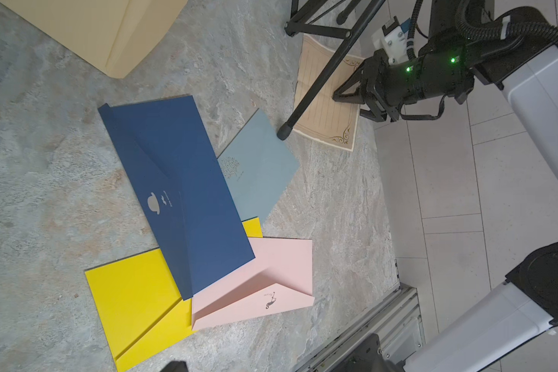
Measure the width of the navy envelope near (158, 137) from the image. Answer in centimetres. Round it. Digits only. 11
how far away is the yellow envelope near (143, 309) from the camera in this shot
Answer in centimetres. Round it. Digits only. 29
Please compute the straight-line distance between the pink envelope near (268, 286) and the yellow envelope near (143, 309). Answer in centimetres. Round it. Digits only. 16
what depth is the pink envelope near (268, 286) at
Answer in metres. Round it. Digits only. 0.36
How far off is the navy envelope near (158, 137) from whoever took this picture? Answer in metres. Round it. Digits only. 0.31
